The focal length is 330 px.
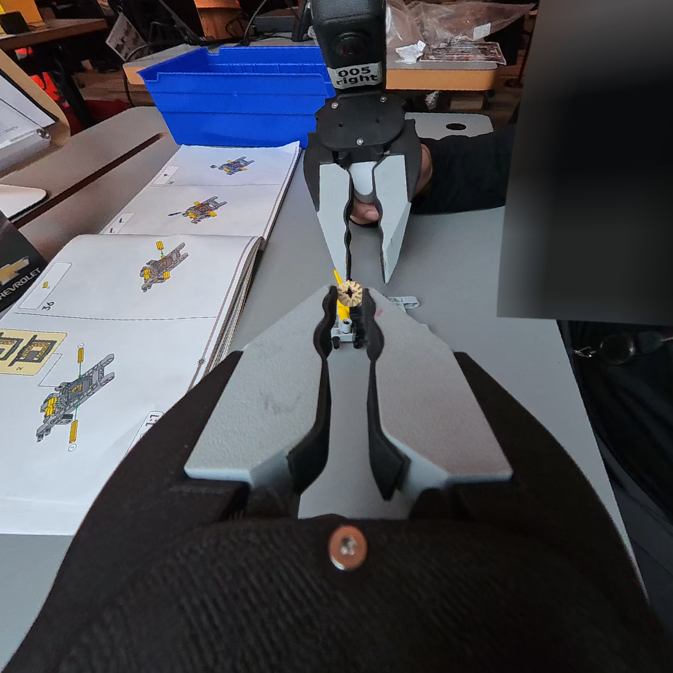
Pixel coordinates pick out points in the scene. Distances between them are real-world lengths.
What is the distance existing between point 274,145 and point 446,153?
311 millimetres

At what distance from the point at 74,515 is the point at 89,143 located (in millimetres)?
644

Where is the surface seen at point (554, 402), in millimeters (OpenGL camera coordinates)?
(147, -43, -214)

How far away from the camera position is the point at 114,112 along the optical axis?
2.114 meters

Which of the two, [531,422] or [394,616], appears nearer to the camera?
[394,616]

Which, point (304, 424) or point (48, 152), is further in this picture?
point (48, 152)

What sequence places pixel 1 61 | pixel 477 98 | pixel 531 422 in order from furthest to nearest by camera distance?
pixel 477 98 > pixel 1 61 > pixel 531 422

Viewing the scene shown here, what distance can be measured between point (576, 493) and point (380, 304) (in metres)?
0.075

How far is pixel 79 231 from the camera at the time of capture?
0.386 meters

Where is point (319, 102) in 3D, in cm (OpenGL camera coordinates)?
(-2.2, 33.9, -45.1)

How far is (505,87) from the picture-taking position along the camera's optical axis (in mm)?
2827

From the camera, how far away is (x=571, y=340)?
0.331m

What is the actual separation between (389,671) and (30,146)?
0.552 metres

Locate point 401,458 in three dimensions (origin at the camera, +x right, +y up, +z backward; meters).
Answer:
(0.014, -0.025, -0.069)

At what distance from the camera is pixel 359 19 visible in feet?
0.591

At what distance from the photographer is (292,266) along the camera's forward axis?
0.323 meters

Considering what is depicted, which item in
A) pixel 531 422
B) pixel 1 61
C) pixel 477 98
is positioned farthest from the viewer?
pixel 477 98

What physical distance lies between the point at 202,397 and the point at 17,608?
0.183 m

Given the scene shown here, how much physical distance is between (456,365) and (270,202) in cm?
37.1

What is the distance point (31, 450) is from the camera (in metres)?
0.216

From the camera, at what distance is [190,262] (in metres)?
0.316

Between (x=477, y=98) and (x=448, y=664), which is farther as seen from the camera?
(x=477, y=98)

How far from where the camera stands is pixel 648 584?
0.790 feet
